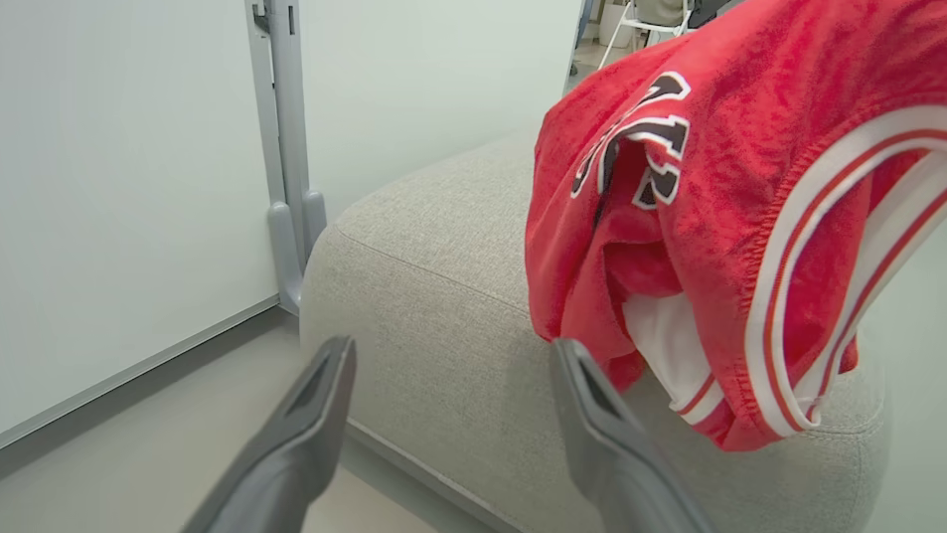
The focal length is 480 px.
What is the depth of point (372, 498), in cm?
61.3
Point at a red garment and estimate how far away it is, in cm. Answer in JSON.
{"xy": [762, 154], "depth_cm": 18.6}
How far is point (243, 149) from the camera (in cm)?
66.9
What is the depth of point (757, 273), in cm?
19.3
